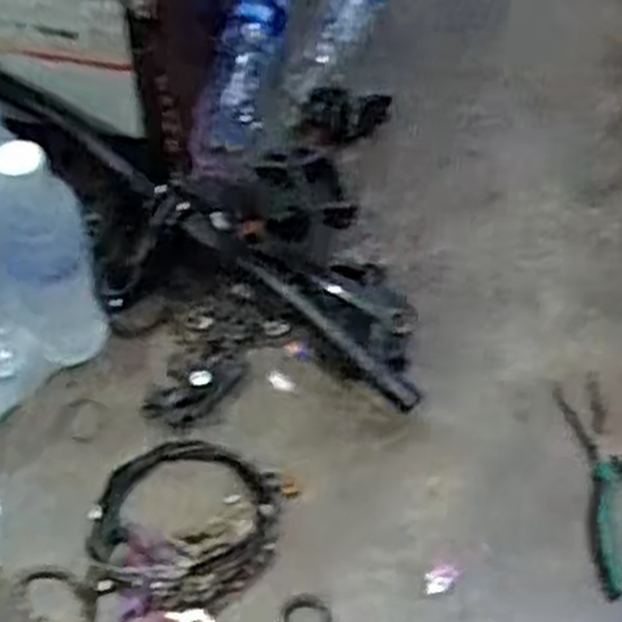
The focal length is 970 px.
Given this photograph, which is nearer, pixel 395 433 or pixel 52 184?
pixel 52 184

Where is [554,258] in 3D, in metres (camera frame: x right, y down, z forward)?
(0.223, -0.047, 0.906)

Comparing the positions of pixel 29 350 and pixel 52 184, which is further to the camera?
pixel 29 350

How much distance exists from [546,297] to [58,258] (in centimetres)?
43.1

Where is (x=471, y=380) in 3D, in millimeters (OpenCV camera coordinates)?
(136, 60, 828)

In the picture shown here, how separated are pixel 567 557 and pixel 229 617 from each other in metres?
0.263

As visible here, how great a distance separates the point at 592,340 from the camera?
85.3 centimetres

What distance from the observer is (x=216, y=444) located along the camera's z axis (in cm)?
77.6

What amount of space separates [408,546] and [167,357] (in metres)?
0.247

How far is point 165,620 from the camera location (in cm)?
69.5

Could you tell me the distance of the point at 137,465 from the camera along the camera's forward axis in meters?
0.760

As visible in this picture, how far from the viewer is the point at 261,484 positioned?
2.501 ft

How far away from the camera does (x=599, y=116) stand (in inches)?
40.45

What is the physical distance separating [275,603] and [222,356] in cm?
21.0

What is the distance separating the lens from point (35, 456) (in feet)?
2.519

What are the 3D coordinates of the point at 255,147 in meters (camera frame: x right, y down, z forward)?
(-0.053, -0.155, 0.954)

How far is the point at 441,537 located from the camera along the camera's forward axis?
0.740 m

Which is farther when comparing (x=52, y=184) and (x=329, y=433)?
(x=329, y=433)

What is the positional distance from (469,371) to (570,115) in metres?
0.345

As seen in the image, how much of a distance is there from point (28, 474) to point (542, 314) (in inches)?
18.28

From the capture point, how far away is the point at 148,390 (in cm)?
79.1
